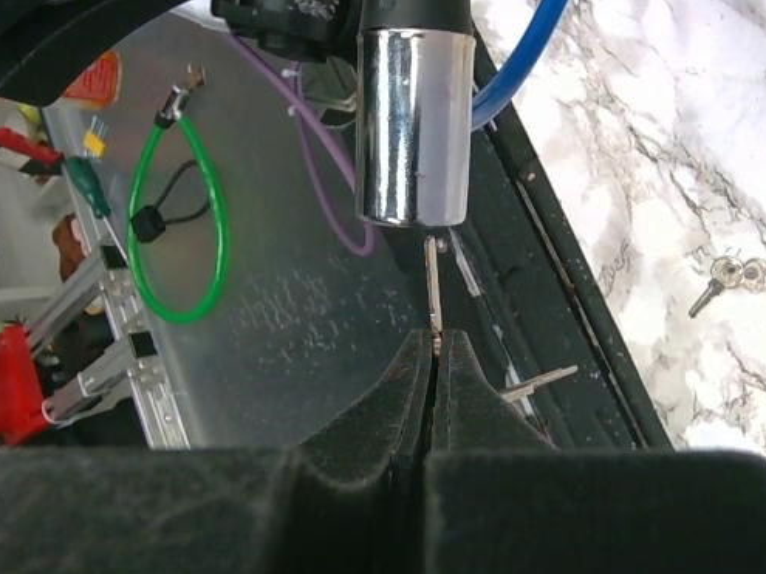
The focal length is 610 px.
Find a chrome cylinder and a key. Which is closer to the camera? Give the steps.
Chrome cylinder: at (417, 71), depth ≈ 11.9 cm
Key: at (726, 269), depth ≈ 36.8 cm
Depths: 11.9 < 36.8
Answer: chrome cylinder
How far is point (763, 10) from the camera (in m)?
0.347
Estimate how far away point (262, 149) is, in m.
0.584
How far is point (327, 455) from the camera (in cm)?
7.5
